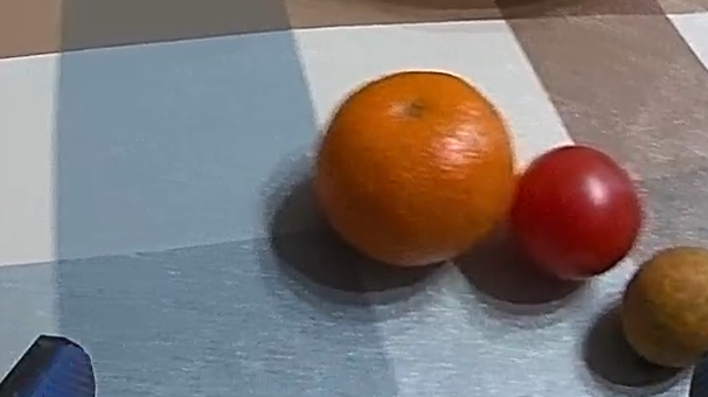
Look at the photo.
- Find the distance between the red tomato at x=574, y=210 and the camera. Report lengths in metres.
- 0.167 metres
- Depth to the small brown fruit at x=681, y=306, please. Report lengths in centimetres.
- 15.8 centimetres
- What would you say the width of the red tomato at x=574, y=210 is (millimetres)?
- 34 millimetres
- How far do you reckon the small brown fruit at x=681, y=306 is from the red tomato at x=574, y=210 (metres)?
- 0.035 metres
